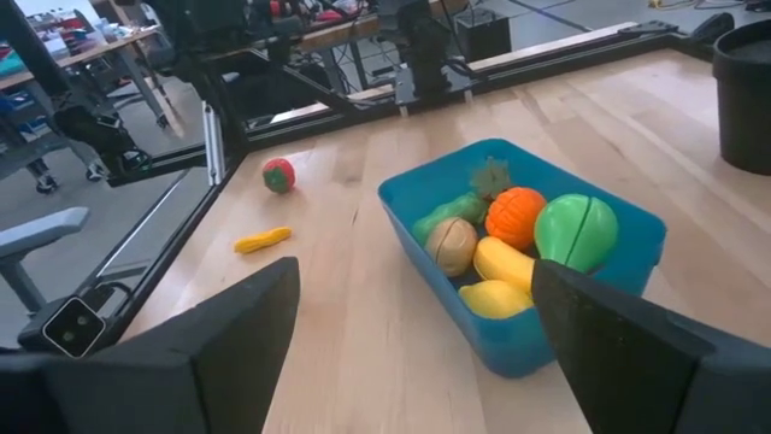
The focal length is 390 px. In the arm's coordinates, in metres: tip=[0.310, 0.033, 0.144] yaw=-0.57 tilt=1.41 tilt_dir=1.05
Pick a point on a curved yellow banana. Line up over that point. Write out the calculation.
Curved yellow banana: pixel (263, 240)
Where the gripper would land: below the image
Gap right in the image: about -0.191 m
Gap up in the image: about 0.284 m
Image right, in the arm's axes = (cos(yaw), sin(yaw)) = (cos(-0.57), sin(-0.57)) = (0.842, -0.540)
Image up, in the arm's axes = (-sin(yaw), cos(yaw)) = (0.540, 0.842)
Move = gap right * image right + gap up * image up = -0.191 * (0.842, -0.540) + 0.284 * (0.540, 0.842) = (-0.007, 0.342) m
New position = tip + move = (0.310, 0.033) + (-0.007, 0.342) = (0.303, 0.375) m
Length of the move = sqrt((-0.007)^2 + 0.342^2) = 0.342 m
Already lined up (within 0.02 m)? 0.342 >= 0.02, so no
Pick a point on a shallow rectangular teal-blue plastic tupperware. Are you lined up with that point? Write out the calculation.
Shallow rectangular teal-blue plastic tupperware: pixel (510, 344)
Where the gripper would land: below the image
Gap right in the image: about 0.029 m
Gap up in the image: about 0.065 m
Image right, in the arm's axes = (cos(yaw), sin(yaw)) = (cos(-0.57), sin(-0.57)) = (0.842, -0.540)
Image up, in the arm's axes = (-sin(yaw), cos(yaw)) = (0.540, 0.842)
Move = gap right * image right + gap up * image up = 0.029 * (0.842, -0.540) + 0.065 * (0.540, 0.842) = (0.060, 0.039) m
New position = tip + move = (0.310, 0.033) + (0.060, 0.039) = (0.370, 0.072) m
Length of the move = sqrt(0.060^2 + 0.039^2) = 0.072 m
Lined up (within 0.02 m)? 0.072 >= 0.02, so no
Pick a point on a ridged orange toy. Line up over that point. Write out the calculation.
Ridged orange toy: pixel (518, 205)
Where the gripper would land: below the image
Gap right in the image: about 0.070 m
Gap up in the image: about 0.186 m
Image right, in the arm's axes = (cos(yaw), sin(yaw)) = (cos(-0.57), sin(-0.57)) = (0.842, -0.540)
Image up, in the arm's axes = (-sin(yaw), cos(yaw)) = (0.540, 0.842)
Move = gap right * image right + gap up * image up = 0.070 * (0.842, -0.540) + 0.186 * (0.540, 0.842) = (0.159, 0.119) m
New position = tip + move = (0.310, 0.033) + (0.159, 0.119) = (0.469, 0.152) m
Length of the move = sqrt(0.159^2 + 0.119^2) = 0.199 m
Already lined up (within 0.02 m)? 0.199 >= 0.02, so no
